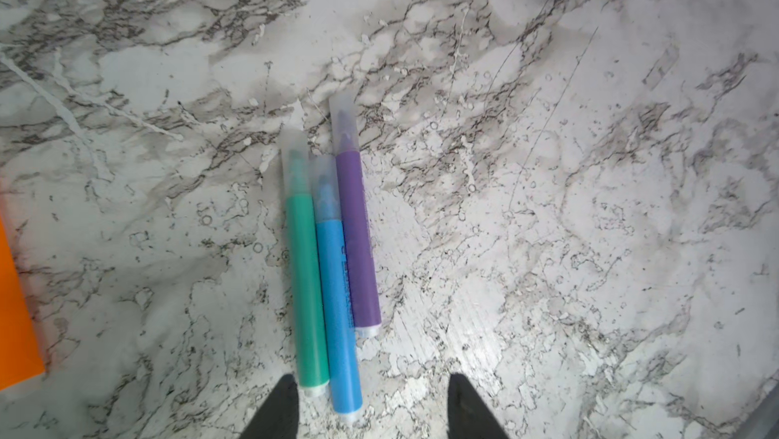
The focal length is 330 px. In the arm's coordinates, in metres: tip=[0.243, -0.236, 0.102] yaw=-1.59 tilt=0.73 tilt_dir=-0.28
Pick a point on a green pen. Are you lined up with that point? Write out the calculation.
Green pen: at (294, 143)
Where the gripper would land if lowered straight down: (334, 341)
Offset right in the picture ≈ -0.026 m
Offset up in the picture ≈ 0.103 m
Picture right, in the arm's axes = (cos(yaw), sin(yaw)) = (cos(-1.59), sin(-1.59)) = (-0.019, -1.000)
Picture up, in the arm's axes = (-sin(yaw), cos(yaw)) = (1.000, -0.019)
Move = offset right × picture right + offset up × picture up = -0.026 × (-0.019, -1.000) + 0.103 × (1.000, -0.019) = (0.103, 0.024) m
Target = tip + move = (0.243, -0.236) + (0.103, 0.024) = (0.346, -0.212) m
Length of the move = √(0.103² + 0.024²) = 0.106 m
Lined up (within 0.02 m)? 0.106 ≥ 0.02, so no
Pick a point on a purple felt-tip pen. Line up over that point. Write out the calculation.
Purple felt-tip pen: at (366, 313)
Where the gripper would land if lowered straight down: (334, 341)
Offset right in the picture ≈ 0.017 m
Offset up in the picture ≈ 0.012 m
Picture right, in the arm's axes = (cos(yaw), sin(yaw)) = (cos(-1.59), sin(-1.59)) = (-0.019, -1.000)
Picture up, in the arm's axes = (-sin(yaw), cos(yaw)) = (1.000, -0.019)
Move = offset right × picture right + offset up × picture up = 0.017 × (-0.019, -1.000) + 0.012 × (1.000, -0.019) = (0.012, -0.017) m
Target = tip + move = (0.243, -0.236) + (0.012, -0.017) = (0.255, -0.253) m
Length of the move = √(0.012² + (-0.017)²) = 0.021 m
Lined up already (within 0.02 m)? 0.021 ≥ 0.02, so no
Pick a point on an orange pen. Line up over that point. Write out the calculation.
Orange pen: at (9, 340)
Where the gripper would land if lowered straight down: (334, 341)
Offset right in the picture ≈ -0.142 m
Offset up in the picture ≈ 0.004 m
Picture right, in the arm's axes = (cos(yaw), sin(yaw)) = (cos(-1.59), sin(-1.59)) = (-0.019, -1.000)
Picture up, in the arm's axes = (-sin(yaw), cos(yaw)) = (1.000, -0.019)
Move = offset right × picture right + offset up × picture up = -0.142 × (-0.019, -1.000) + 0.004 × (1.000, -0.019) = (0.007, 0.142) m
Target = tip + move = (0.243, -0.236) + (0.007, 0.142) = (0.250, -0.094) m
Length of the move = √(0.007² + 0.142²) = 0.142 m
Lined up already (within 0.02 m)? 0.142 ≥ 0.02, so no
